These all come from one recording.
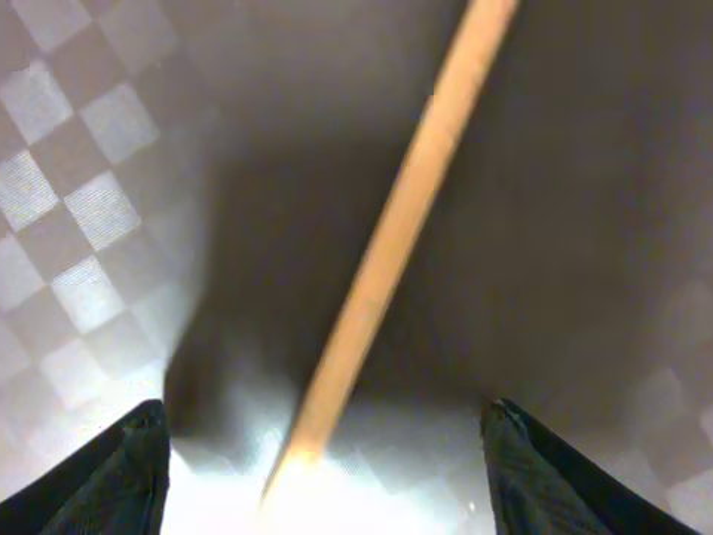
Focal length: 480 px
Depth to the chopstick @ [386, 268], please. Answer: 9.6 cm
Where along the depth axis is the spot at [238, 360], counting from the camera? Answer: 10.1 cm
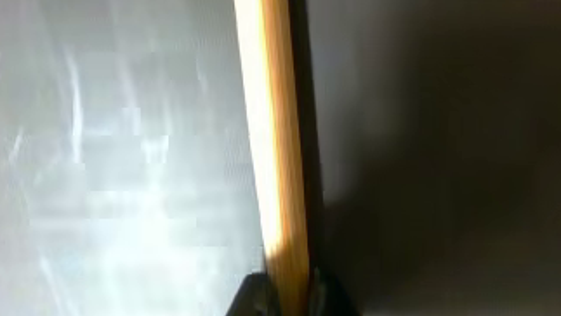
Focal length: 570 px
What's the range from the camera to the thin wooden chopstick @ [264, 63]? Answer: 8.5 cm
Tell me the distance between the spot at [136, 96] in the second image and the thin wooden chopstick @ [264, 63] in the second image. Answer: 2.5 cm
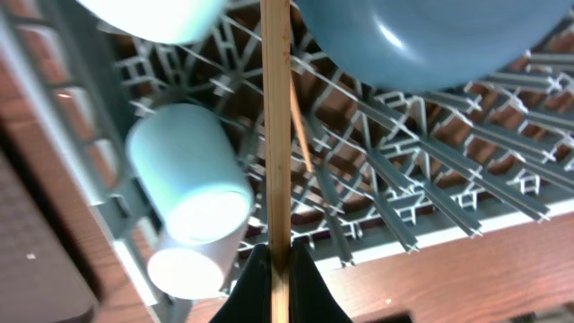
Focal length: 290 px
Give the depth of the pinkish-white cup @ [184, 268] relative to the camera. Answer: 21.2 cm
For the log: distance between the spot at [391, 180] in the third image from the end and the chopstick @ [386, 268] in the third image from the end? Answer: 1.7 cm
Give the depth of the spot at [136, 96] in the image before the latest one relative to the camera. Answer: 9.5 cm
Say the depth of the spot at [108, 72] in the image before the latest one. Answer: 9.5 cm
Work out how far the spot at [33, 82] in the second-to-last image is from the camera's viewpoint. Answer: 9.8 cm
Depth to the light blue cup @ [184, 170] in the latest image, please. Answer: 17.8 cm
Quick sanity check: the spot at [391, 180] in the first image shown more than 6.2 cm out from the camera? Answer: Yes
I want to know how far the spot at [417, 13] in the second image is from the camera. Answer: 8.3 cm
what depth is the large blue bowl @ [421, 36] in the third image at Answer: 16.6 cm
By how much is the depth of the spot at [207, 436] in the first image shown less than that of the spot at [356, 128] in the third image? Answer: 17.7 cm
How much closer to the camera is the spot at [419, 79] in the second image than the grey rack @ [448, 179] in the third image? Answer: 22.1 cm
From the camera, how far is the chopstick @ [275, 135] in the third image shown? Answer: 8.4 cm
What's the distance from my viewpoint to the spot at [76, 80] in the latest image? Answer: 19.9 cm
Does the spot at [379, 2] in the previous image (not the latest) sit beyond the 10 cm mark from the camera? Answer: No
